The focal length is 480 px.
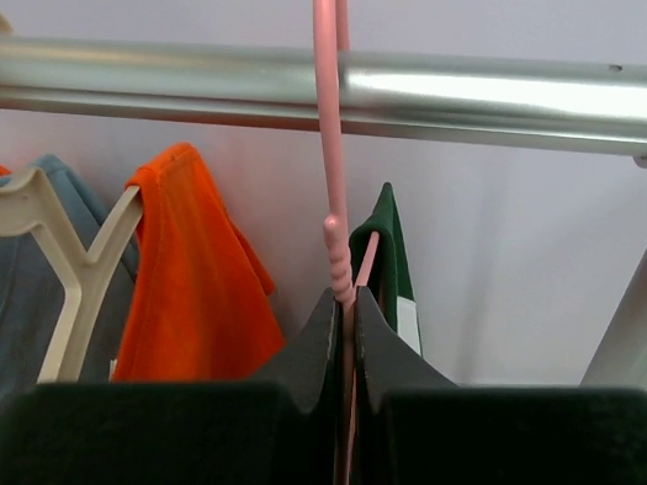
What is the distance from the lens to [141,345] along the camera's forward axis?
257 mm

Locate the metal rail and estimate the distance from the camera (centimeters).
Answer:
(497, 89), 10.4 centimeters

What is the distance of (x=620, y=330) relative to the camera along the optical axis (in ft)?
0.492

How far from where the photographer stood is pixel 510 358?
1.951 feet

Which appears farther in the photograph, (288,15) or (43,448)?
(288,15)

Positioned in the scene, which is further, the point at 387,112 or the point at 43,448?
the point at 387,112

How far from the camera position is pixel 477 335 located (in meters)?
0.570

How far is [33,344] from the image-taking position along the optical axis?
0.312 m

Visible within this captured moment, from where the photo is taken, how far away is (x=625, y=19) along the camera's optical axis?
309 millimetres

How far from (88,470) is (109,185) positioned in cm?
48.7

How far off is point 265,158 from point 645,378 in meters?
0.337

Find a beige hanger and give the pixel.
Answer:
(79, 284)

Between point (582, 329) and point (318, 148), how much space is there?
0.375 meters

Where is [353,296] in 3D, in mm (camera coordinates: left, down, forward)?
(-8, 15, 133)

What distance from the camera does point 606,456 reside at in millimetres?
30

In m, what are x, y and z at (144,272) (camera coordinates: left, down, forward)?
(0.097, 0.017, 0.269)

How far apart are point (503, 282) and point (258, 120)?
0.439 metres

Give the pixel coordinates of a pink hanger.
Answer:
(328, 126)

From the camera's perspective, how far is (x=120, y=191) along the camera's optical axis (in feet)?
1.569

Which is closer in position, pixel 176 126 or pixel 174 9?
pixel 174 9
